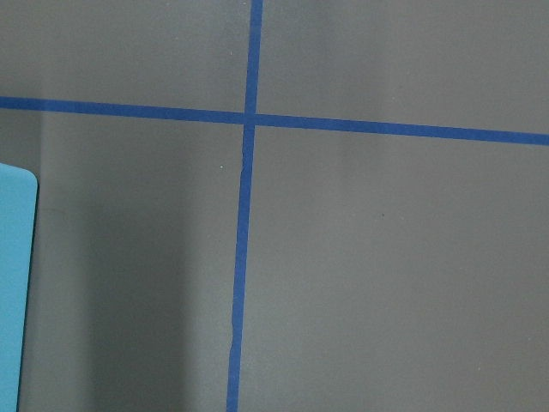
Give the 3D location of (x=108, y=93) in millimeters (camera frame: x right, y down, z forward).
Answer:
(-143, -98, 346)

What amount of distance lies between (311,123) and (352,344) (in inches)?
8.05

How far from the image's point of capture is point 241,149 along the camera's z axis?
354 mm

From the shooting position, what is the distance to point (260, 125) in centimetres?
35.4

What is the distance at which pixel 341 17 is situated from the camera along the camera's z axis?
0.357 metres

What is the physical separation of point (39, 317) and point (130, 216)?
11.7 centimetres

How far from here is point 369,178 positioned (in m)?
0.361

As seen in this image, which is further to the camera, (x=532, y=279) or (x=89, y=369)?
(x=532, y=279)

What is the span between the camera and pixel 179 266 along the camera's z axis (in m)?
0.352

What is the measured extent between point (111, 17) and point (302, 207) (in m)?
0.235

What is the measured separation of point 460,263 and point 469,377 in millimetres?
107

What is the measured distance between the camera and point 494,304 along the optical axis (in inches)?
14.57

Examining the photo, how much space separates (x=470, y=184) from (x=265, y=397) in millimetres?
270

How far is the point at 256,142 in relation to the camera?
35.5 centimetres

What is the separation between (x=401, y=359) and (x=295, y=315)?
106 millimetres

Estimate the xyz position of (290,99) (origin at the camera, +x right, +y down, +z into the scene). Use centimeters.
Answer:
(1.5, -9.5, 35.5)

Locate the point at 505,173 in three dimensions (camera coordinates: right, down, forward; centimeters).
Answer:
(21.6, -3.0, 36.9)

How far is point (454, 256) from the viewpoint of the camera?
14.45 inches

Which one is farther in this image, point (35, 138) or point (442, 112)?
point (442, 112)

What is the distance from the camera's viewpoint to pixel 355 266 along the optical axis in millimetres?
362
